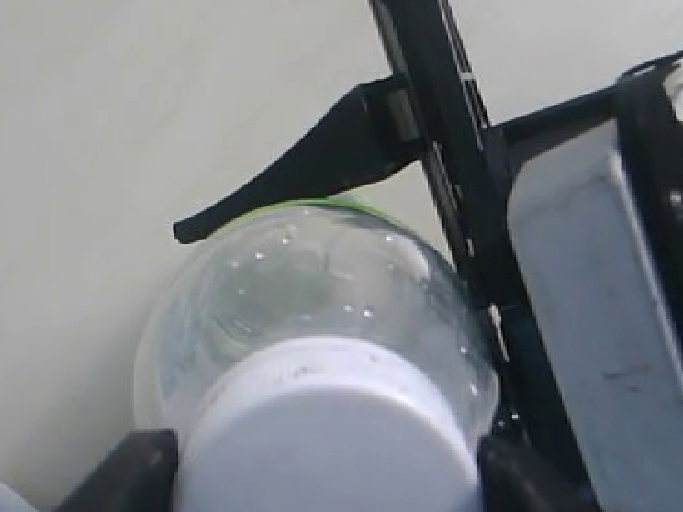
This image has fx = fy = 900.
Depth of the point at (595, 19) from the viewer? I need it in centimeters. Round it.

36 cm

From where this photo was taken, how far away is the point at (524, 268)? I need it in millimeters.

165 mm

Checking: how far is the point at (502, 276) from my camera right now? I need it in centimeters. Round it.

22 cm

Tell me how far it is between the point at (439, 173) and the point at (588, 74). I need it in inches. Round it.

6 in

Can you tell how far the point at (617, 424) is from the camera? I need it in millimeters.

163 mm

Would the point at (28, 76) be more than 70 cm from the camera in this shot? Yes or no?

No

